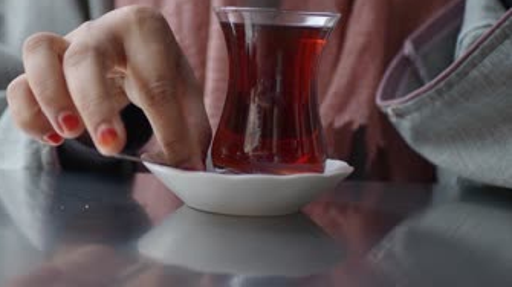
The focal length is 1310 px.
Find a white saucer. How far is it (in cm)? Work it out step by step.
Position in the image: (249, 188)
Edges: (168, 188), (352, 170)
Apparent size = sqrt((352 - 168)**2 + (188 - 170)**2) = 185 px
Real size ~ 9.5 cm
Depth = focal length * real size / apparent size = 1310 * 9.5 / 185 = 67.3 cm
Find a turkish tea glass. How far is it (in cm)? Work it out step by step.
Position in the image: (272, 92)
Edges: (266, 173), (277, 9)
Apparent size = sqrt((277 - 266)**2 + (173 - 9)**2) = 164 px
Real size ~ 8.7 cm
Depth = focal length * real size / apparent size = 1310 * 8.7 / 164 = 69.5 cm
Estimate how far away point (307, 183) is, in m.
0.67
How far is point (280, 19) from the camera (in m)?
0.68
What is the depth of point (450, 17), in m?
0.89
